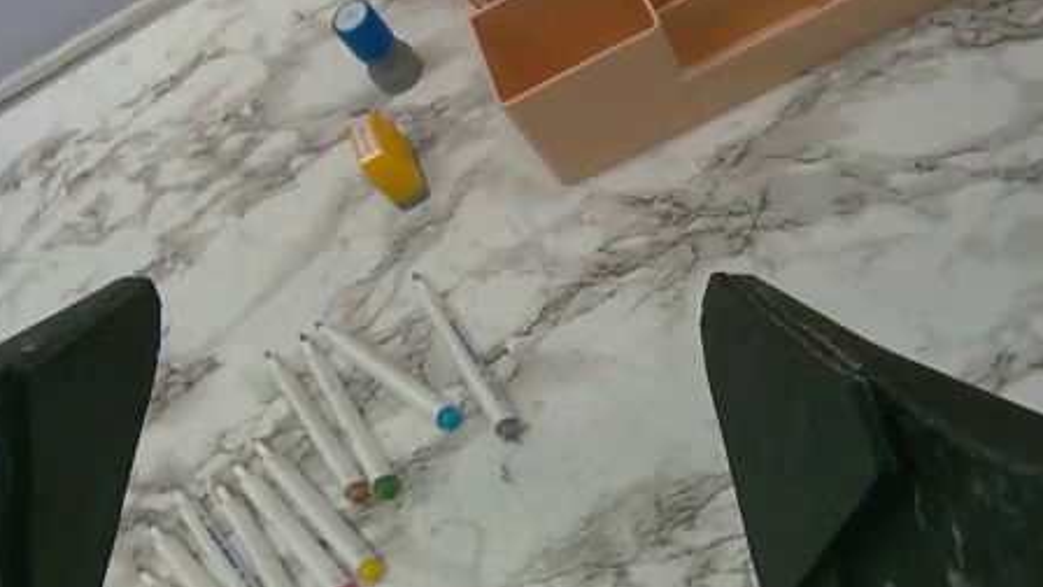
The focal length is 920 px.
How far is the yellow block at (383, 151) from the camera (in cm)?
52.8
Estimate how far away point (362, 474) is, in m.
0.471
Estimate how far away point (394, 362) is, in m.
0.500
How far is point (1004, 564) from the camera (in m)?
0.068
